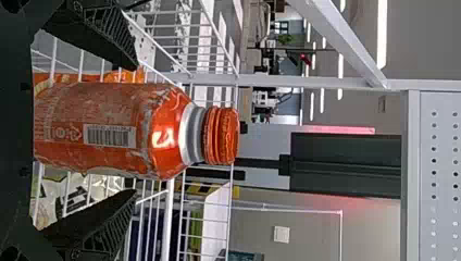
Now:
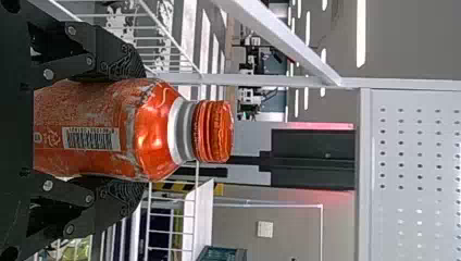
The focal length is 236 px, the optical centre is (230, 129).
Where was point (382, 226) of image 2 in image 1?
[434, 241]
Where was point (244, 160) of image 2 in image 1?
[261, 163]
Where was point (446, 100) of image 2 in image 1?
out of view
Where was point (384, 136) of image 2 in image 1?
[435, 142]
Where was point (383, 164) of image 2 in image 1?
[434, 173]
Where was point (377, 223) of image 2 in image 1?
[429, 237]
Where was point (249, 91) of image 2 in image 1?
[264, 94]
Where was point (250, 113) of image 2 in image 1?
[264, 116]
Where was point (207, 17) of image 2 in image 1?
[223, 20]
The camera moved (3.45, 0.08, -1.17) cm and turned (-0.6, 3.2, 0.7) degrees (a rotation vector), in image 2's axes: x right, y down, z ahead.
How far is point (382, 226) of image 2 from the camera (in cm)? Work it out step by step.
In image 1: (434, 241)
Lens distortion: small
Corrected for the turn = (434, 241) rotated by (0.6, -3.2, -0.7) degrees = (412, 231)
Parallax in x = 412 - 382 = 30 px
Pixels from centre = 412 - 230 = 182 px
Depth = (focal length * move right - pixels from centre * move ahead) / parallax = (236 * 3.45 - 182 * (-1.17)) / 30 = (814.2 - (-212.94)) / 30 = 1027.14 / 30 = 34.2 cm
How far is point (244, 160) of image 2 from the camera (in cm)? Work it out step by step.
In image 1: (261, 163)
Lens distortion: small
Corrected for the turn = (261, 163) rotated by (0.6, -3.2, -0.7) degrees = (248, 160)
Parallax in x = 248 - 244 = 4 px, too small to triangulate
Estimated depth: about 125.8 cm
